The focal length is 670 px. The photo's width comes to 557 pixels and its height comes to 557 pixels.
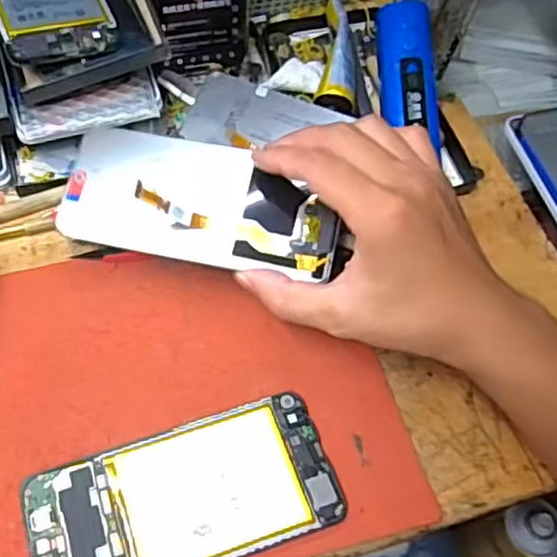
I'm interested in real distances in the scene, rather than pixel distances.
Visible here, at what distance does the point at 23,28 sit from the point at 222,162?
0.150 metres

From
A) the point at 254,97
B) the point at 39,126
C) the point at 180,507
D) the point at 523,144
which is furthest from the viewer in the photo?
the point at 523,144

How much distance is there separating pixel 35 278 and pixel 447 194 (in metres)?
0.250

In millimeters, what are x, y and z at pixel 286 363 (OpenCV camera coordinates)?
(4, 50, 404)

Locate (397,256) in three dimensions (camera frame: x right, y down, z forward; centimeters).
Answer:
(5.7, -1.1, 33.4)

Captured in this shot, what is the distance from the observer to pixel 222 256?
0.377m

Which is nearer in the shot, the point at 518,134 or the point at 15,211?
the point at 15,211

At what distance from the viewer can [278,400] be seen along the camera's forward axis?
38.9 centimetres

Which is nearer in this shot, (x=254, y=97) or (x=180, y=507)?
(x=180, y=507)

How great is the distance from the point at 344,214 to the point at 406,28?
0.194m

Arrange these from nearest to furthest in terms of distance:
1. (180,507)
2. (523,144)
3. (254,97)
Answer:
1. (180,507)
2. (254,97)
3. (523,144)

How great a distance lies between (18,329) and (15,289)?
0.092ft

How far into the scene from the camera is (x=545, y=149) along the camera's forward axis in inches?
20.50

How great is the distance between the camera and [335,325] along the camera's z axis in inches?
13.90

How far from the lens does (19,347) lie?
0.388 m

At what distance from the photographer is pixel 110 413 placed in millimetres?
380

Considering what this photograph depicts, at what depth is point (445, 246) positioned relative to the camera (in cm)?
33.7

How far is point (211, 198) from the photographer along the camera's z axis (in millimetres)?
386

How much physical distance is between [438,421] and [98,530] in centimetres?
20.2

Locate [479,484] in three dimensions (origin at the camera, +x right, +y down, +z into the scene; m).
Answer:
(0.110, 0.114, 0.396)

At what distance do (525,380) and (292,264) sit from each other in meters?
0.129

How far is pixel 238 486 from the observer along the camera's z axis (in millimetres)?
368

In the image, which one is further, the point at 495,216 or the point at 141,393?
the point at 495,216
